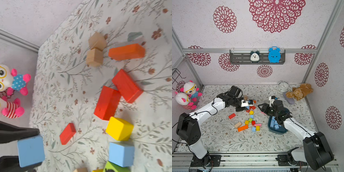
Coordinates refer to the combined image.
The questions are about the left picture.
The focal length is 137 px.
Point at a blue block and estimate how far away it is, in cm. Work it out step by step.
Location: (30, 151)
Opposite edges: (18, 154), (43, 148)
Span in pixels = √((43 − 18)² + (154 − 148)²) = 26 px
Real span ≈ 2.8 cm
Distance = focal length × real span / span in pixels = 137 × 2.8 / 26 = 14.8 cm
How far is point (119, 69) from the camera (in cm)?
29.1
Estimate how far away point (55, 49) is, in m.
0.578
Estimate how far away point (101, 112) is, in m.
0.273
